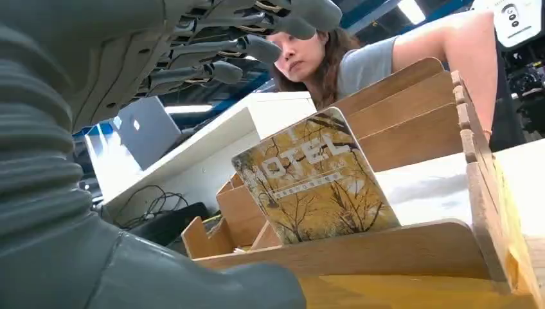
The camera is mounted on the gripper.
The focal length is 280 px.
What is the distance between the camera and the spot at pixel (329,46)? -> 70.1 cm
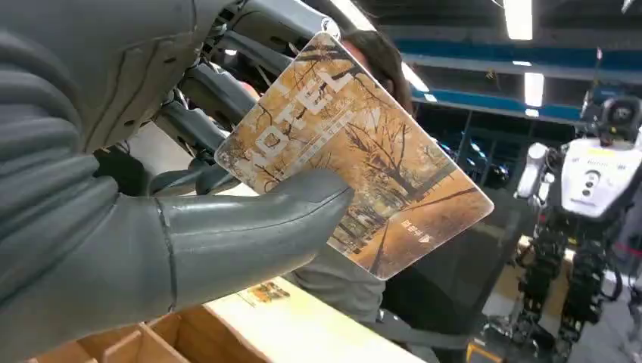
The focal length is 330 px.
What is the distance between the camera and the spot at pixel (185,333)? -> 21.8 cm
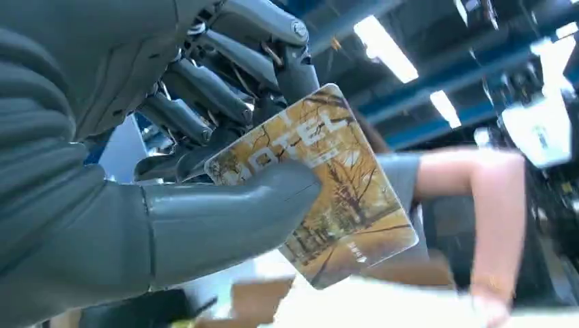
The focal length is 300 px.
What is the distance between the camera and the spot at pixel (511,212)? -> 47.0 cm
